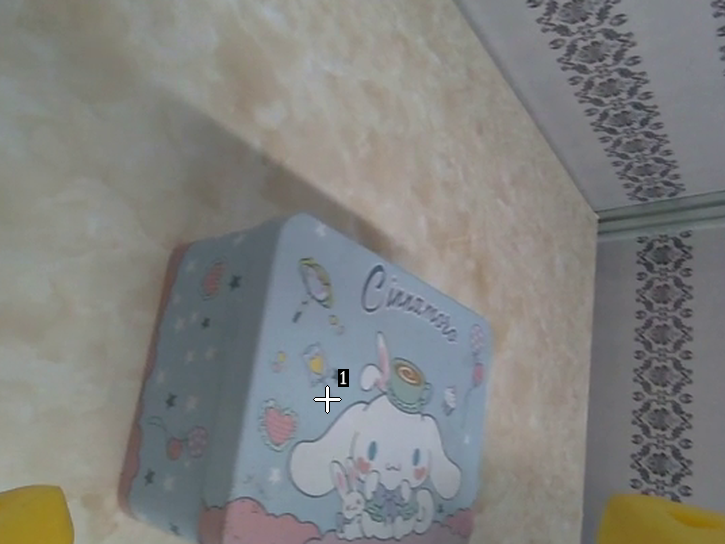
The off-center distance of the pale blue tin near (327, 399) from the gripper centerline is 3 millimetres to the left.
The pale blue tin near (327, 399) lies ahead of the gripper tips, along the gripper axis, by 102 millimetres.
